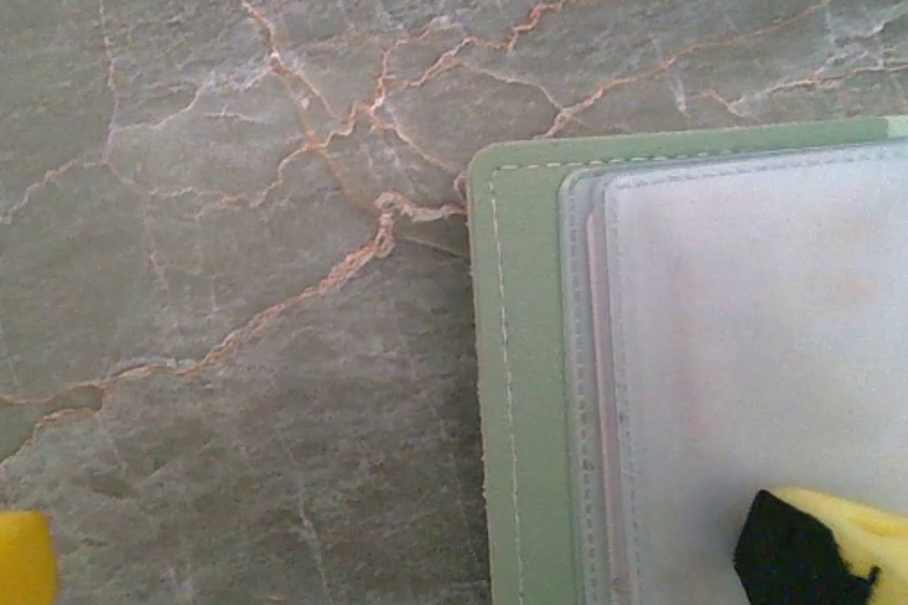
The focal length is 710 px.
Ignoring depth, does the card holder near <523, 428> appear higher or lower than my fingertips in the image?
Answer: Higher
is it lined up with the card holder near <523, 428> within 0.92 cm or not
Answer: No
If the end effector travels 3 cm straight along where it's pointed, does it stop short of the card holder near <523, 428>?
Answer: No
